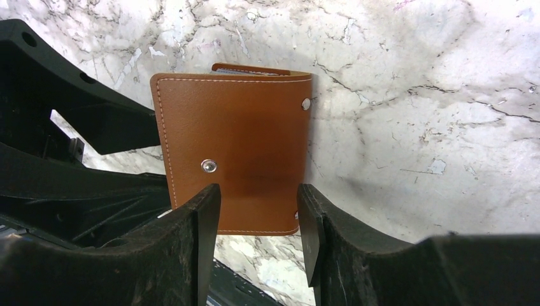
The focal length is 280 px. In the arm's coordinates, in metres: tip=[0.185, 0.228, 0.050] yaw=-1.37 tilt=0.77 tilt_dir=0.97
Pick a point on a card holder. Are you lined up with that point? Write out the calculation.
Card holder: pixel (233, 116)
Where the gripper would land if lowered straight down: (276, 177)
Offset right in the image ~ -0.016 m
Offset up in the image ~ 0.038 m
Image right, in the arm's axes = (cos(yaw), sin(yaw)) = (cos(-1.37), sin(-1.37)) = (0.199, -0.980)
Image up, in the arm's axes = (-sin(yaw), cos(yaw)) = (0.980, 0.199)
Move = offset right * image right + offset up * image up = -0.016 * (0.199, -0.980) + 0.038 * (0.980, 0.199) = (0.034, 0.023) m
New position = tip + move = (0.185, 0.228) + (0.034, 0.023) = (0.219, 0.251) m
Distance to move = sqrt(0.034**2 + 0.023**2) = 0.041 m
Lined up (within 0.02 m)? 0.041 >= 0.02, so no
